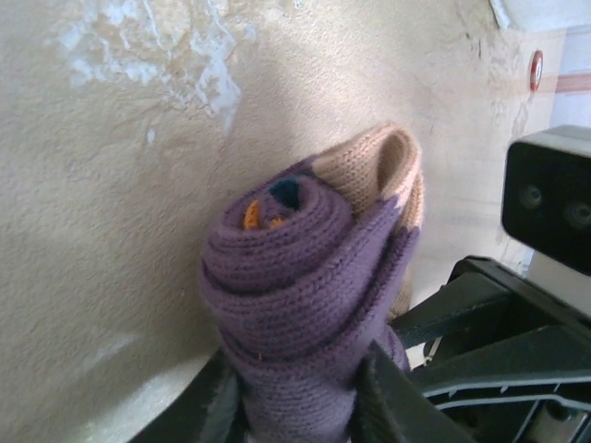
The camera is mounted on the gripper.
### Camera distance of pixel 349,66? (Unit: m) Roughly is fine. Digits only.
0.13

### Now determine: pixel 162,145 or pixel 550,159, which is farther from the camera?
pixel 550,159

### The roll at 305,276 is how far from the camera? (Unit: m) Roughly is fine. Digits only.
0.06

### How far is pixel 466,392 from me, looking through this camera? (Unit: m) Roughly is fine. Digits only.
0.11

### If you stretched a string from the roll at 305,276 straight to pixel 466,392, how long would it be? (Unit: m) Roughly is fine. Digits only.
0.08

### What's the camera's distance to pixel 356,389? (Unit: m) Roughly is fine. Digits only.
0.07

